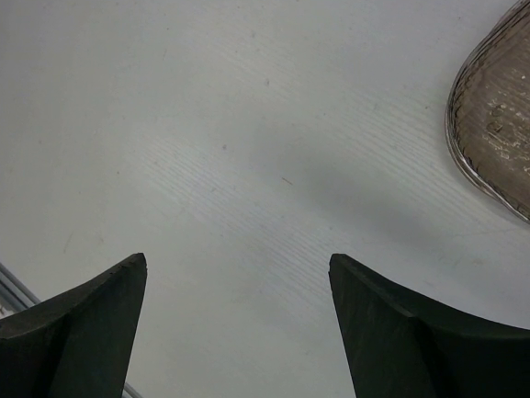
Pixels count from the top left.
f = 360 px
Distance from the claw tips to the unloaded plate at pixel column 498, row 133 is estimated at 20.1 cm.
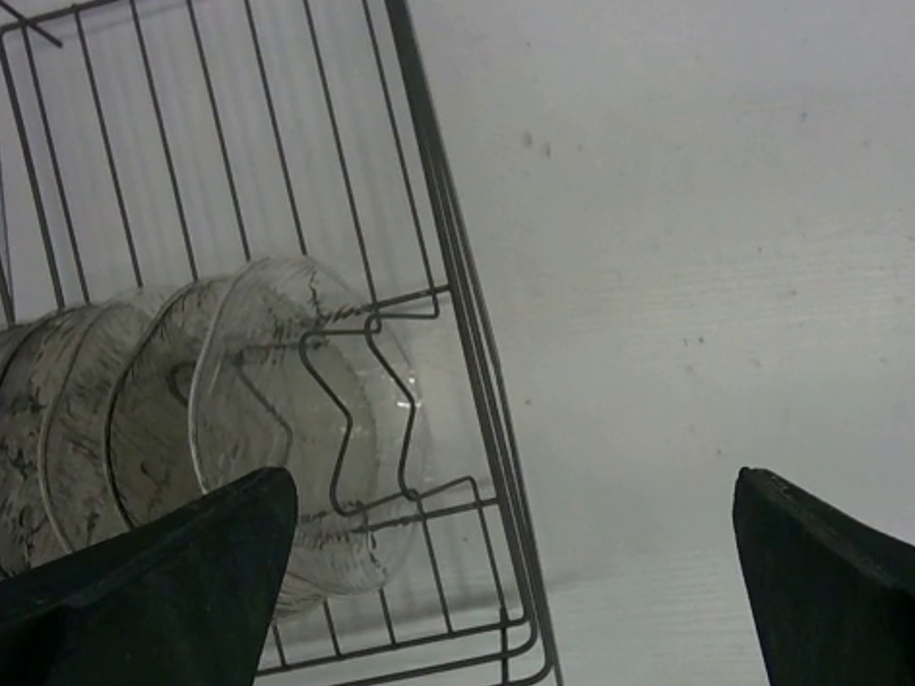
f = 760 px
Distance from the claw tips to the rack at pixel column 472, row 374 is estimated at 25.3 cm.
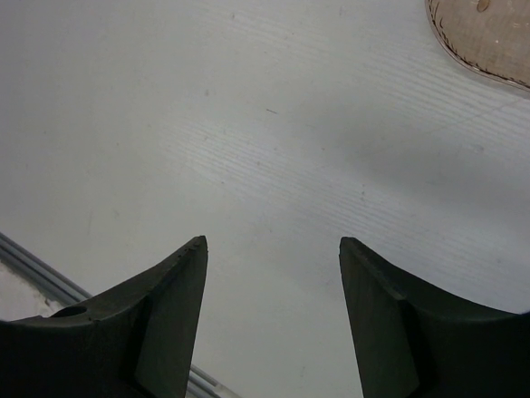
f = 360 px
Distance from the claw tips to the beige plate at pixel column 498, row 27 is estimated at 18.7 cm.
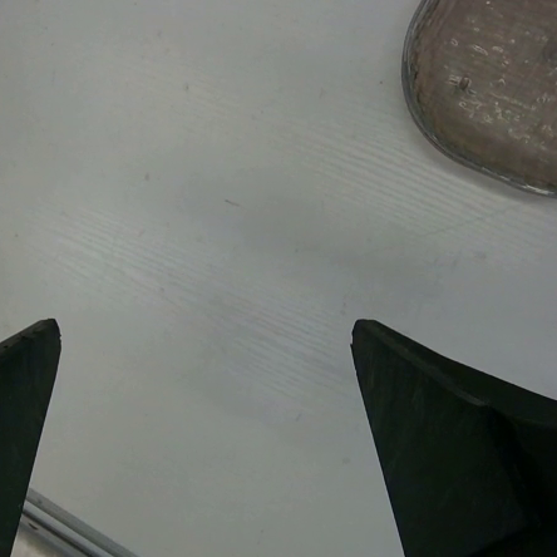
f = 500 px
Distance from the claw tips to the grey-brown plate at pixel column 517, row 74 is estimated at 22.7 cm.
